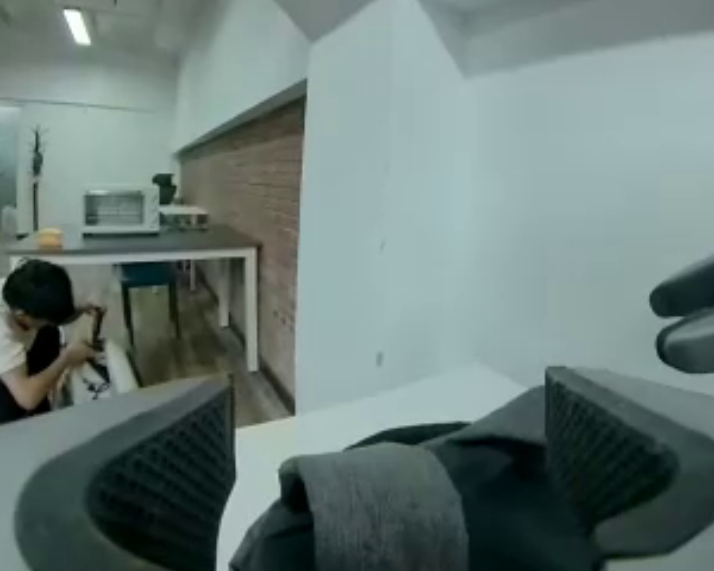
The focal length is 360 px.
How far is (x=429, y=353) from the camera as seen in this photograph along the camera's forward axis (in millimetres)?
789

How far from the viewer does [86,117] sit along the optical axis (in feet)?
14.475

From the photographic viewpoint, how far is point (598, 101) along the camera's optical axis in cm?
45.5

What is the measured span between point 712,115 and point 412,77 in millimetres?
518

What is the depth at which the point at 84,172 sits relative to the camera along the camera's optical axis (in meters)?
4.679

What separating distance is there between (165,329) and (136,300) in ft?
2.536

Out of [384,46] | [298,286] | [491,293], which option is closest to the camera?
[384,46]

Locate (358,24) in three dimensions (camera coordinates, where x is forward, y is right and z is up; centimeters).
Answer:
(67.0, -0.9, 57.6)

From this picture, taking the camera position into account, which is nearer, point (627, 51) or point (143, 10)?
point (627, 51)

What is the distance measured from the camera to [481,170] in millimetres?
687

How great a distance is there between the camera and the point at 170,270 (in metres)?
2.611

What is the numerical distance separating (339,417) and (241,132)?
2293 mm

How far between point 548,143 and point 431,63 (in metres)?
0.290

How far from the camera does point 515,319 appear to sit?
0.677 m

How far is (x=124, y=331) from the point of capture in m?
2.609

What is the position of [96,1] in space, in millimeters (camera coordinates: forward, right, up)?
(2672, -2918, 2814)

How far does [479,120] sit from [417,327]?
1.496ft

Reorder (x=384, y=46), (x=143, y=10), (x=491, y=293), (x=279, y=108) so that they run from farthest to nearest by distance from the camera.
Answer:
(x=143, y=10) > (x=279, y=108) > (x=491, y=293) > (x=384, y=46)

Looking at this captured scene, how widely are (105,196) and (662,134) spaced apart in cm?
239.0

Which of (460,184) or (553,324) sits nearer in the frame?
(553,324)

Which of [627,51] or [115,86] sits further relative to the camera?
[115,86]

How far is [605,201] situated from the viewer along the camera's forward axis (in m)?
0.486

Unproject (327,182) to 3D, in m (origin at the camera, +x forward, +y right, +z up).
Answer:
(0.846, -0.075, 0.247)
